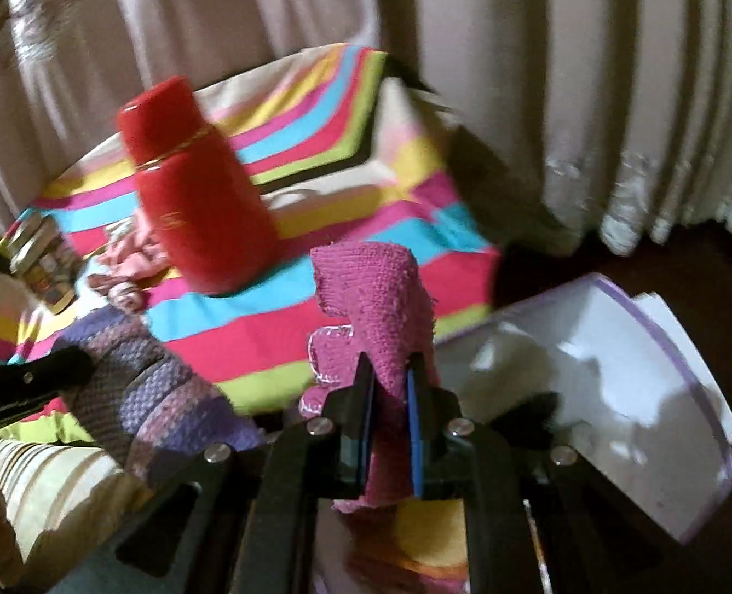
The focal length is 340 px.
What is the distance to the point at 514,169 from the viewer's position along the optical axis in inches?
27.90

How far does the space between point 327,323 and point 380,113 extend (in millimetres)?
278

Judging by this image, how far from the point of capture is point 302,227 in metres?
0.414

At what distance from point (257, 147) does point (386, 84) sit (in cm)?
35.7

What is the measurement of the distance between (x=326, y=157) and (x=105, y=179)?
1.893 feet

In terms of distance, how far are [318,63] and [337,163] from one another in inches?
10.52

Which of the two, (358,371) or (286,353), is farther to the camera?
(286,353)

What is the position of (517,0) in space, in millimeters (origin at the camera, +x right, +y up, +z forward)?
(264, 535, 388)

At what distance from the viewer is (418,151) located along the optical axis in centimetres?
35.6

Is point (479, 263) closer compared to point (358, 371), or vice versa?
point (358, 371)

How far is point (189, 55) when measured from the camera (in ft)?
1.607

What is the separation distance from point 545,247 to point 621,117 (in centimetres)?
46.1

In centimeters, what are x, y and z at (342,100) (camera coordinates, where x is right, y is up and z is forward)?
(-4.6, 33.7, 51.4)

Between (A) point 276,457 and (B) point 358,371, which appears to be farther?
(B) point 358,371

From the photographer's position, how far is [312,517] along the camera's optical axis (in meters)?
0.058

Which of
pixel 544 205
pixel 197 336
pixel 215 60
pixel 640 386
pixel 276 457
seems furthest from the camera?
pixel 544 205

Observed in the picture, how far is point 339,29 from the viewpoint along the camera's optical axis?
50.8 centimetres

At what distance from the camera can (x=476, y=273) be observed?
0.310 metres

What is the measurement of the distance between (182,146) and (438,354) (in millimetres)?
291

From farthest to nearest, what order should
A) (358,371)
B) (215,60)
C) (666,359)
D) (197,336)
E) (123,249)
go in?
(215,60), (123,249), (197,336), (666,359), (358,371)

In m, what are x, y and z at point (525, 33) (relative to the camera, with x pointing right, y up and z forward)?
(0.297, 0.504, 0.450)

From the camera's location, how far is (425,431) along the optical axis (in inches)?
3.12

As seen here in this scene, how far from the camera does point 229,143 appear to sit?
0.304 metres
